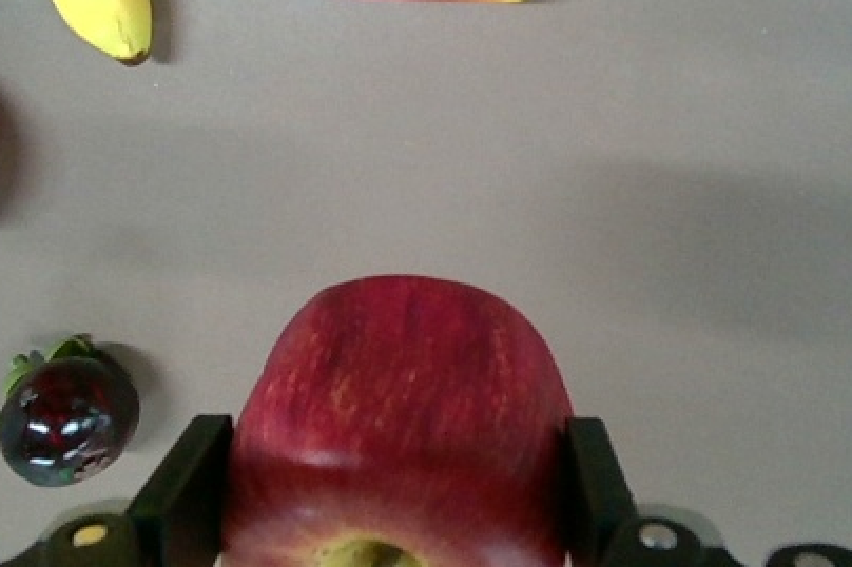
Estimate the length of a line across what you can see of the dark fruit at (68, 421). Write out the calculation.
True size: about 5.8 cm
Opposite edges: (47, 358), (87, 478)
Size in pixels = sqrt((87 - 47)^2 + (478 - 358)^2) = 126 px
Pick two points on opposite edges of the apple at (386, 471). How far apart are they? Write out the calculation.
True size: about 5.6 cm
Opposite edges: (228, 465), (559, 479)
Size in pixels = sqrt((559 - 228)^2 + (479 - 465)^2) = 331 px
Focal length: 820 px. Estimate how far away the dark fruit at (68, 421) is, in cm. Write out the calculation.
Depth = focal length * true size / size in pixels = 820 * 5.8 / 126 = 37.7 cm
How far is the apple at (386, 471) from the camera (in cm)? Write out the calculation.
Depth = focal length * true size / size in pixels = 820 * 5.6 / 331 = 13.9 cm
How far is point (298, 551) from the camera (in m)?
0.132
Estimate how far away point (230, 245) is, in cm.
38.1
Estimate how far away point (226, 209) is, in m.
0.376
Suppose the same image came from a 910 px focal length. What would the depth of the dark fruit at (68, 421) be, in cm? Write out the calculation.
Depth = focal length * true size / size in pixels = 910 * 5.8 / 126 = 41.9 cm
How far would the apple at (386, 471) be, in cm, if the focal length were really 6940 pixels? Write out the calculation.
Depth = focal length * true size / size in pixels = 6940 * 5.6 / 331 = 117.4 cm
